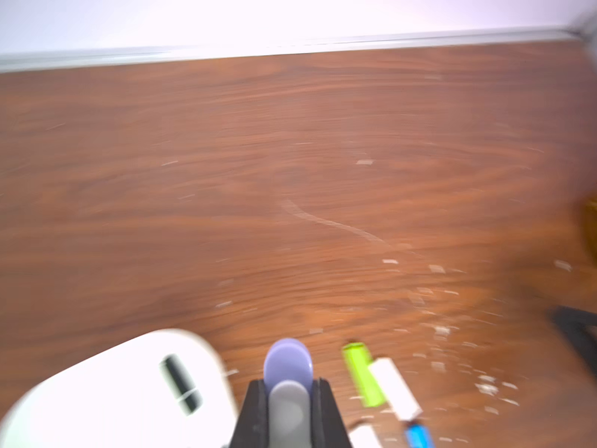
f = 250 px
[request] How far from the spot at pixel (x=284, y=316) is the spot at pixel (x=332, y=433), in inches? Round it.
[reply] Approximately 9 inches.
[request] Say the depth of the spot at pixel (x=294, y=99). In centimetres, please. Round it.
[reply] Approximately 38 centimetres.
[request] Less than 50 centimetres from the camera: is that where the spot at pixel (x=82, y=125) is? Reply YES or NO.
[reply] YES.
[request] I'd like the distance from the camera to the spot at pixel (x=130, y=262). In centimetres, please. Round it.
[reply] Approximately 28 centimetres.
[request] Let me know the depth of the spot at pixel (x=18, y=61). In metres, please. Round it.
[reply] Approximately 0.37 metres.
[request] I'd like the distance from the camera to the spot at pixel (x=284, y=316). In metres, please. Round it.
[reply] Approximately 0.27 metres.
